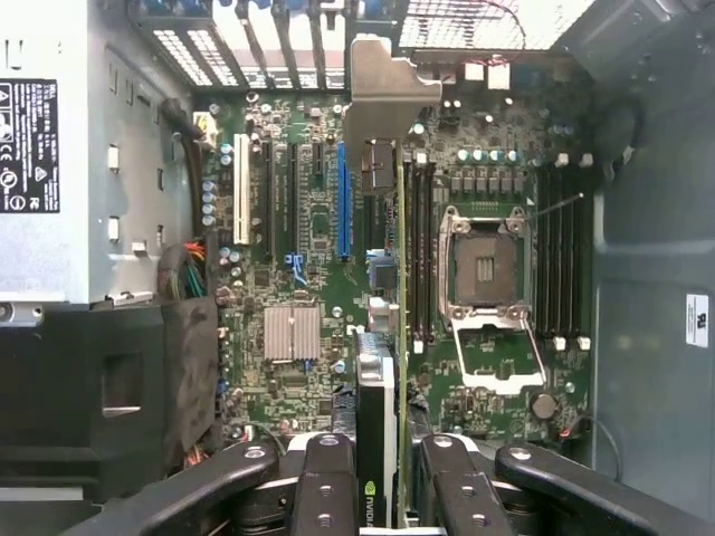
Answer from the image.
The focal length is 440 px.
Measured from the camera, the power supply at (45, 145) is 8 inches away.
The range from the camera to the gpu at (378, 424) is 5 inches.
The heatsink at (292, 332) lies at a distance from the open CPU socket at (486, 268) of about 7 inches.
The spot at pixel (293, 160) sits 14 inches from the camera.
The distance between the lens and the open CPU socket at (486, 268) is 14 inches.
The heatsink at (292, 332) appears at a camera distance of 14 inches.
Comparing the spot at pixel (326, 371) with the spot at pixel (48, 232), the object at greater depth is the spot at pixel (326, 371).
The distance between the lens and the spot at pixel (245, 84) is 13 inches.
